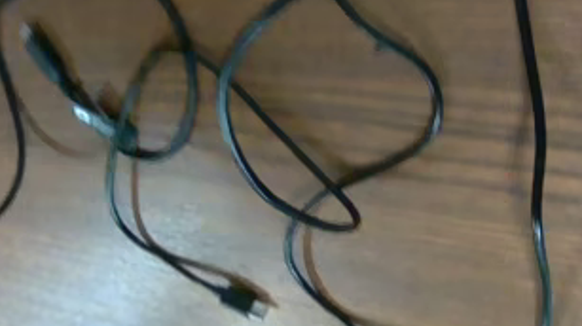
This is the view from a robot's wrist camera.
* **the surface at 328,171 depth from viewpoint:** 0.257 m
* **more remote of the surface at 29,156 and the surface at 545,194:** the surface at 29,156
* **the surface at 433,281 camera range:** 0.246 m
* **straight-line distance the surface at 29,156 to the surface at 433,281:** 0.240 m
* **range to the surface at 433,54:** 0.221 m
* **depth reading for the surface at 387,93:** 0.234 m
